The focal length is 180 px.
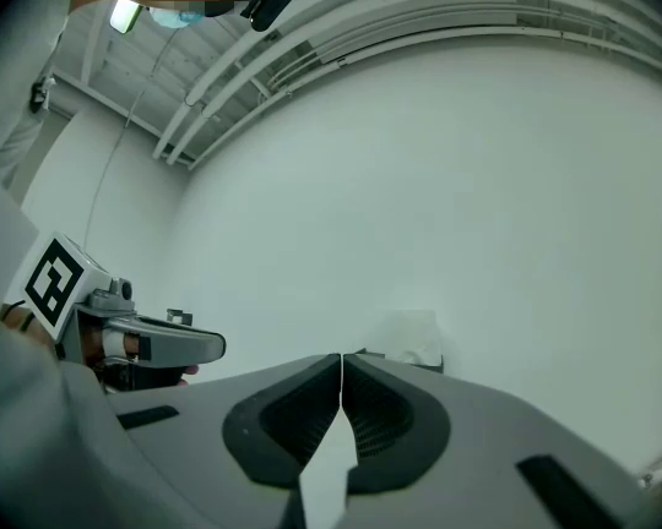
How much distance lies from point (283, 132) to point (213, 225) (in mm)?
676

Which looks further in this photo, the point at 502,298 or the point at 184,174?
the point at 184,174

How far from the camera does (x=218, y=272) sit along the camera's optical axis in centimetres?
82.4

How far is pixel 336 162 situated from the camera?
0.64 metres

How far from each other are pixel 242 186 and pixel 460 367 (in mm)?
1196

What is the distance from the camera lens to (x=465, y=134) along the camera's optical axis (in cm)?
42.5

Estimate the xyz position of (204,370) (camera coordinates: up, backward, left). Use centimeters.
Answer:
(-49.7, -71.0, 59.9)

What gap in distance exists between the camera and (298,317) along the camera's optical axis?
53.6 cm

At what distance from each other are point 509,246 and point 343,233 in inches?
16.95

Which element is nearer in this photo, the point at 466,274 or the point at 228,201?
the point at 466,274

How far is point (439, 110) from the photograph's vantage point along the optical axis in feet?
1.60

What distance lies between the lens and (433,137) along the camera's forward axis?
47.5cm

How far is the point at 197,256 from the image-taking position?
1.00 meters

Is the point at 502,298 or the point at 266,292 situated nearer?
the point at 502,298

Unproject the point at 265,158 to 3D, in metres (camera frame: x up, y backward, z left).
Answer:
(0.585, -0.916, 0.365)

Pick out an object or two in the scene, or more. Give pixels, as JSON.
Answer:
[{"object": "roll", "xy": [412, 334]}]

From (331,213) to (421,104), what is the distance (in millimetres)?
565

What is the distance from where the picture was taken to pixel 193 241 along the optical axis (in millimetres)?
1105
